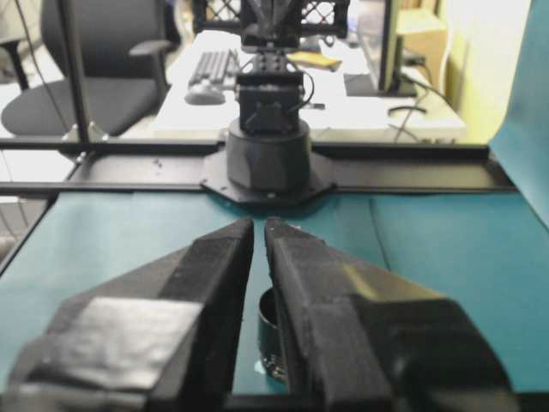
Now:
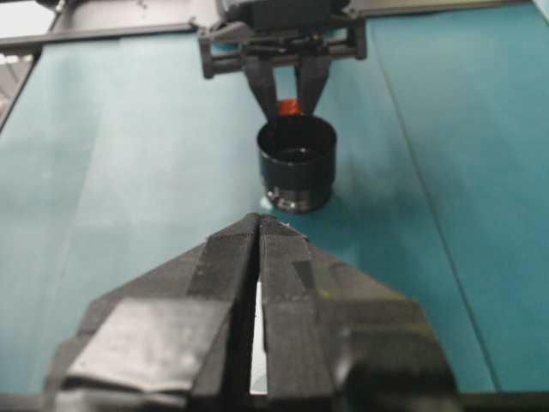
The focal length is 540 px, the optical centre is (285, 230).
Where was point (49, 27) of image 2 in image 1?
[67, 176]
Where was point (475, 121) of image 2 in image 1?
[470, 297]
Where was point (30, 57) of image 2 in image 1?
[44, 202]
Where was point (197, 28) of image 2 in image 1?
[207, 189]
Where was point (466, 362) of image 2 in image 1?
out of view
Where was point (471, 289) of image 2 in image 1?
out of view
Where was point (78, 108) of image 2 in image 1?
[84, 254]
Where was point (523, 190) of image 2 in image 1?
[520, 370]
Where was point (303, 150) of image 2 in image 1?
hidden
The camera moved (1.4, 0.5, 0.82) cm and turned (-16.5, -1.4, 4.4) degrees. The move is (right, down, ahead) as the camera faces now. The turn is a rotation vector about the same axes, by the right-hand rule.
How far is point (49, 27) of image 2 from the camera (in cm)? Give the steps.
Match in image 1: (67, 176)
Lens distortion: small
Corrected for the turn = (67, 176) rotated by (16.5, 1.4, -4.4) degrees = (58, 29)
Disparity in x = 58 - 49 = 9 px, too small to triangulate
Depth by eye ≈ 85.7 cm
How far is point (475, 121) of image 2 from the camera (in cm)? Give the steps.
Match in image 1: (470, 297)
Lens distortion: small
Corrected for the turn = (470, 297) rotated by (16.5, 1.4, -4.4) degrees = (485, 125)
Disparity in x = 485 - 475 = 10 px
Pixels from centre = 485 - 285 = 200 px
Depth = (focal length · move right - pixels from centre · move ahead) / disparity = (540 · 1.4 - 200 · 0.82) / 10 = (756 - 164) / 10 = 592 / 10 = 59.2 cm
